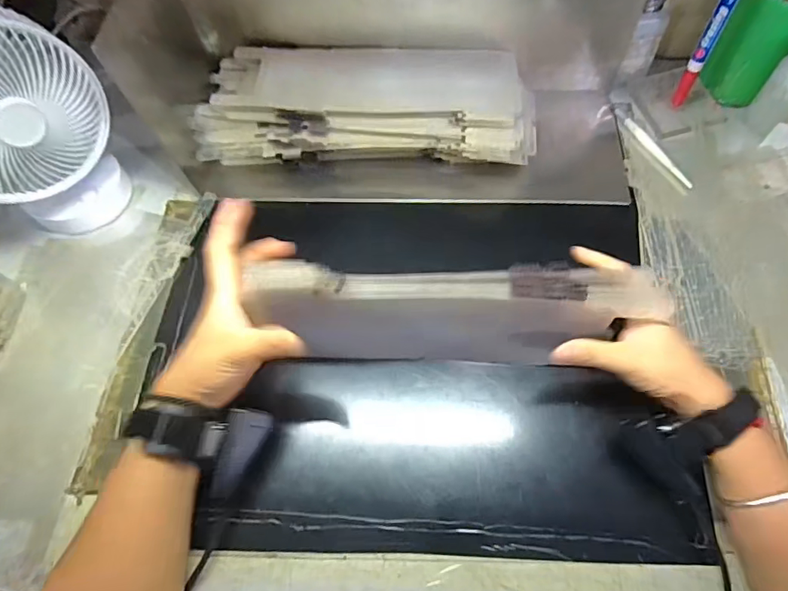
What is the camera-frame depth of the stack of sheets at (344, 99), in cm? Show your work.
Edge pixels: (195, 108), (534, 108)
Real span parallel to the image plane ≈ 37.4 cm
Span in pixels = 534 - 195 = 339 px
Focal length ≈ 460 px
Distance = focal length · real span / span in pixels = 460 · 37.4 / 339 = 50.7 cm
